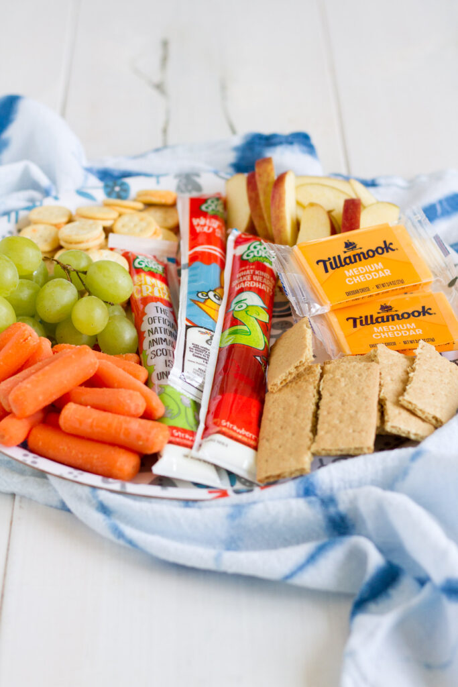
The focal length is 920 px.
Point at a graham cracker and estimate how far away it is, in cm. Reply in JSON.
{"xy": [289, 428], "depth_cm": 47.8}
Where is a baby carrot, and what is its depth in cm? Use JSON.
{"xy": [84, 453], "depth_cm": 47.0}
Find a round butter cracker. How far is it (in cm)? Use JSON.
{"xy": [137, 225], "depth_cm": 61.6}
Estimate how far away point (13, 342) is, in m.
0.491
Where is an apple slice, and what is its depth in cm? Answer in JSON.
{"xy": [265, 187], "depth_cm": 62.0}
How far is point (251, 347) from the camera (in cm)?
52.8
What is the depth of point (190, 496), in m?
0.461
